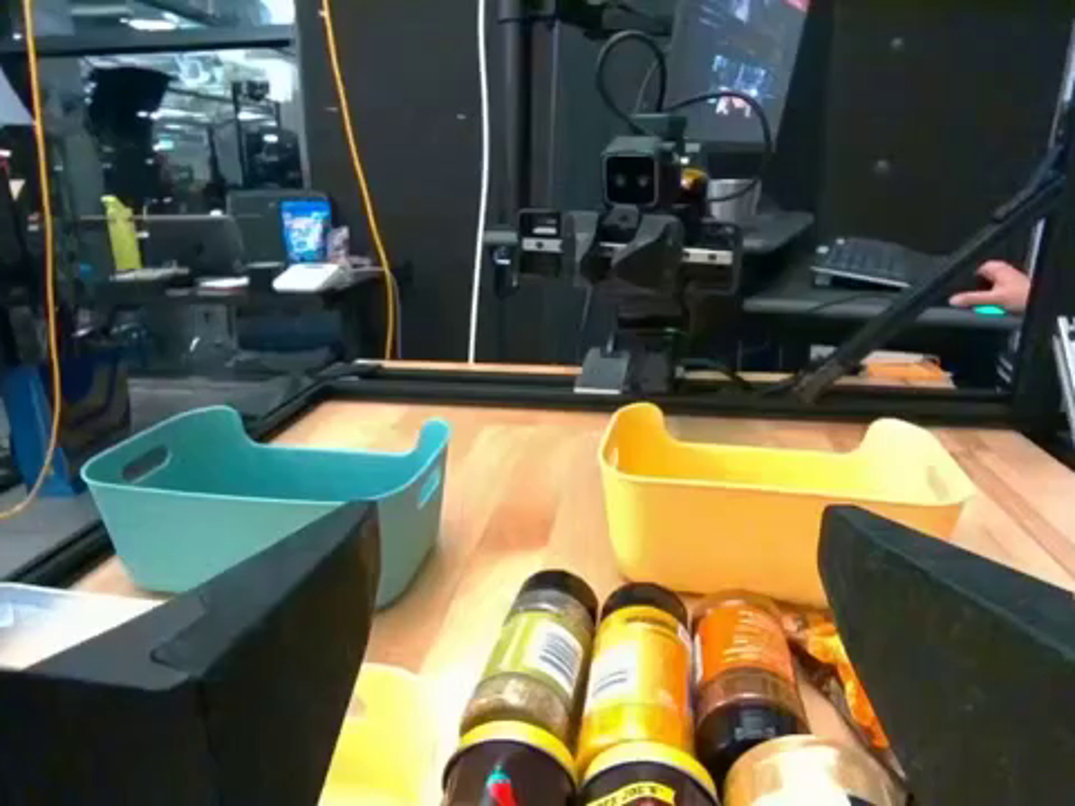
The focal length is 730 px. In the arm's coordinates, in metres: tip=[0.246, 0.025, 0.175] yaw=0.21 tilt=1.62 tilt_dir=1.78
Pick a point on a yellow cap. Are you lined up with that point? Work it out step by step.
Yellow cap: pixel (637, 751)
Spot straight below the gripper: below the picture
Gap right in the picture: about 0.031 m
Gap up in the picture: about 0.112 m
Picture right, in the arm's axes = (cos(yaw), sin(yaw)) = (cos(0.21), sin(0.21)) = (0.978, 0.208)
Picture up, in the arm's axes = (-sin(yaw), cos(yaw)) = (-0.208, 0.978)
Move = gap right * picture right + gap up * picture up = 0.031 * (0.978, 0.208) + 0.112 * (-0.208, 0.978) = (0.007, 0.116) m
Goal = tip + move = (0.246, 0.025) + (0.007, 0.116) = (0.253, 0.141) m
Length of the move = sqrt(0.007^2 + 0.116^2) = 0.116 m
Lined up (within 0.02 m)? 0.116 >= 0.02, so no
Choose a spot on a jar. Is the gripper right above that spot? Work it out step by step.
Jar: pixel (527, 690)
Spot straight below the gripper: below the picture
Gap right in the picture: about -0.008 m
Gap up in the picture: about 0.152 m
Picture right, in the arm's axes = (cos(yaw), sin(yaw)) = (cos(0.21), sin(0.21)) = (0.978, 0.208)
Picture up, in the arm's axes = (-sin(yaw), cos(yaw)) = (-0.208, 0.978)
Move = gap right * picture right + gap up * picture up = -0.008 * (0.978, 0.208) + 0.152 * (-0.208, 0.978) = (-0.039, 0.147) m
Goal = tip + move = (0.246, 0.025) + (-0.039, 0.147) = (0.207, 0.172) m
Length of the move = sqrt((-0.039)^2 + 0.147^2) = 0.152 m
Lined up (within 0.02 m)? 0.152 >= 0.02, so no
